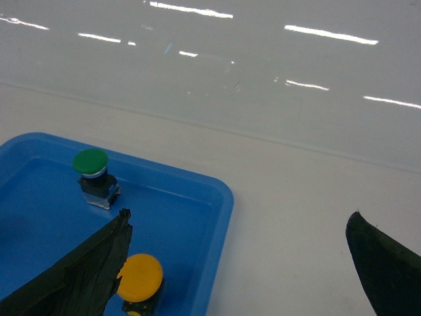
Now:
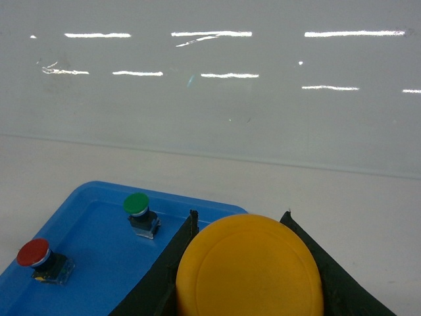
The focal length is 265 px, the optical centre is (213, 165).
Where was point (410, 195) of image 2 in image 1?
[399, 186]
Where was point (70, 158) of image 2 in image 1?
[8, 103]
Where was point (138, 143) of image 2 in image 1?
[100, 96]
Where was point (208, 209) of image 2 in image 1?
[181, 179]
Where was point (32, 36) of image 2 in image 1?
out of view
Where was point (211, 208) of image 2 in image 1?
[186, 178]
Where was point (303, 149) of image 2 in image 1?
[293, 125]
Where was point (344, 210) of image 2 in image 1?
[333, 195]
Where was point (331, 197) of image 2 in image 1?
[319, 180]
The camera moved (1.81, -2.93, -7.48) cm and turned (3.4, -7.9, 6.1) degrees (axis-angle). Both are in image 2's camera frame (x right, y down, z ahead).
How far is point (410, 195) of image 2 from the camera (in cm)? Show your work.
Same point in image 1: (399, 186)
Lens distortion: small
Without the rotation = (399, 186) rotated by (-3.4, 7.9, -6.1) degrees = (463, 181)
Disparity in x = 463 − 410 = 53 px
Pixels from centre = 463 − 213 = 250 px
Depth = (focal length × move right − pixels from centre × move ahead) / disparity = (265 × 1.81 − 250 × (-7.48)) / 53 = (479.65 − (-1870)) / 53 = 2349.65 / 53 = 44.3 cm
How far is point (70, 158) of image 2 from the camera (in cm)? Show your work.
Same point in image 1: (8, 103)
Lens distortion: small
Without the rotation = (8, 103) rotated by (-3.4, 7.9, -6.1) degrees = (59, 142)
Disparity in y = 142 − 158 = -16 px
Pixels from centre = 142 − 165 = -23 px
Depth = (focal length × move down − pixels from centre × move ahead) / disparity = (265 × (-2.93) − (-23) × (-7.48)) / (-16) = (-776.45 − 172.04) / (-16) = -948.49 / (-16) = 59.3 cm
